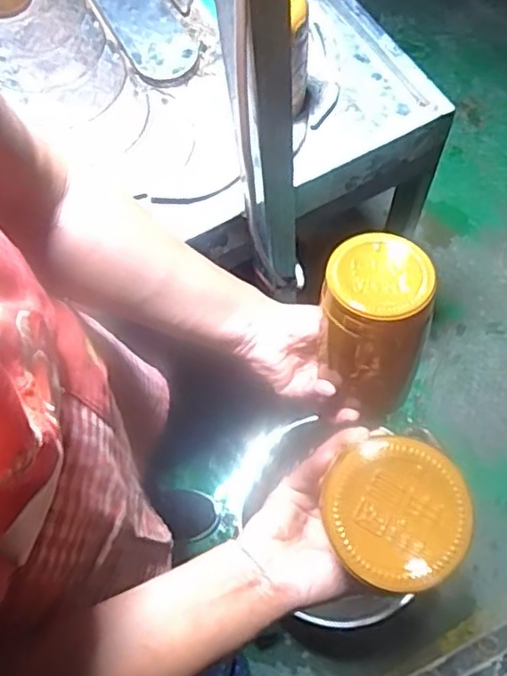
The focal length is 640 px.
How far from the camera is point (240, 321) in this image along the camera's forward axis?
53.1 cm

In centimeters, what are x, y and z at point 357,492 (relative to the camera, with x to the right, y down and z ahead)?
(5.4, 8.0, 34.1)

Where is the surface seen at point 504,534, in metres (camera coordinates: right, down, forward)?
(0.479, 0.372, 1.254)

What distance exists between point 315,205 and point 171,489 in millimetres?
714

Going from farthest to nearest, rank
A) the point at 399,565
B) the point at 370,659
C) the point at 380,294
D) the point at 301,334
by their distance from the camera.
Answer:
the point at 370,659
the point at 301,334
the point at 380,294
the point at 399,565

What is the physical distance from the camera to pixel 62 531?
17.53 inches

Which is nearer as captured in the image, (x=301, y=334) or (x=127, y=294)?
(x=127, y=294)

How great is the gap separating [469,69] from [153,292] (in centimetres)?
154.1

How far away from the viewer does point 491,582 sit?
122.7 centimetres

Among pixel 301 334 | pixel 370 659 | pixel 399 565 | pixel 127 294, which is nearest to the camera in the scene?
pixel 399 565

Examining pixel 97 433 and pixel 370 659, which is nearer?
pixel 97 433

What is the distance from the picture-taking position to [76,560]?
468mm

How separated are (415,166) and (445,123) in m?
0.068

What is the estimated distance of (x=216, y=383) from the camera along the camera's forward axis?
1.347 m

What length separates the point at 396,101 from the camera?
2.655ft

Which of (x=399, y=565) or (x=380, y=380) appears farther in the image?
(x=380, y=380)

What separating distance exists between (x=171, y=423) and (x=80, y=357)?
877 mm

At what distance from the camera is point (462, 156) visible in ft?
5.126

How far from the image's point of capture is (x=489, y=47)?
66.78 inches

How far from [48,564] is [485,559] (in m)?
1.021

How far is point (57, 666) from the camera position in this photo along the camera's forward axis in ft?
1.256

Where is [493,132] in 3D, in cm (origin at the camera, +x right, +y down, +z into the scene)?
(61.1, -52.6, 159.2)
